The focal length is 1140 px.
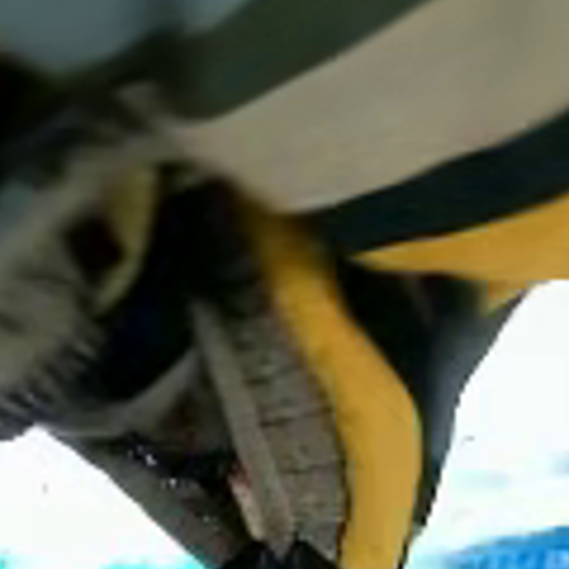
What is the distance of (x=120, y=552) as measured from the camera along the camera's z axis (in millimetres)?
294

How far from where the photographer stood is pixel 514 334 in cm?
33.1

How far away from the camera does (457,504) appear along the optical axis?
0.33 metres

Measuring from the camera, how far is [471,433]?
330 mm

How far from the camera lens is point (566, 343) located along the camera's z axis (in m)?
0.34
